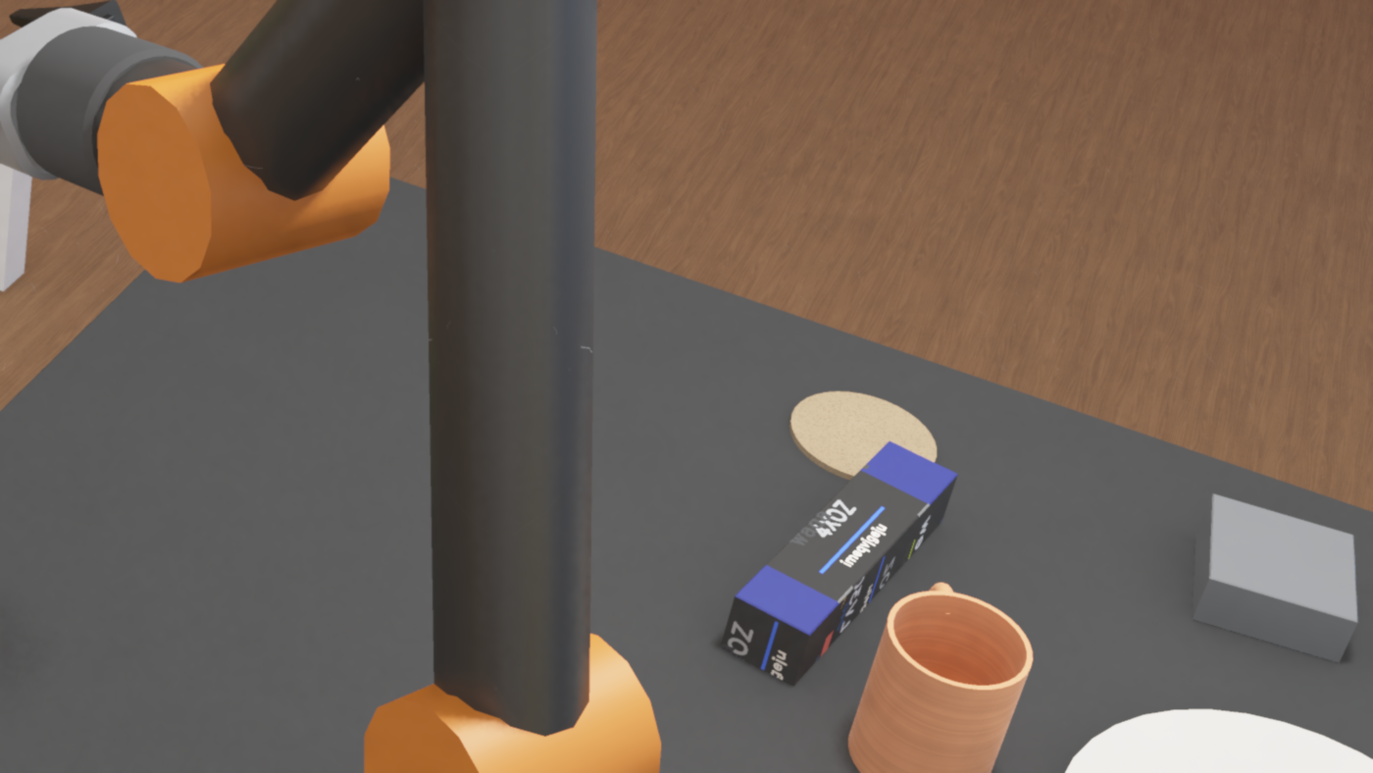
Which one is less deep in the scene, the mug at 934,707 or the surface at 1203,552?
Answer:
mug at 934,707
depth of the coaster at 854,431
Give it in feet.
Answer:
5.2
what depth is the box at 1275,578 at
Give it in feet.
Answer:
4.9
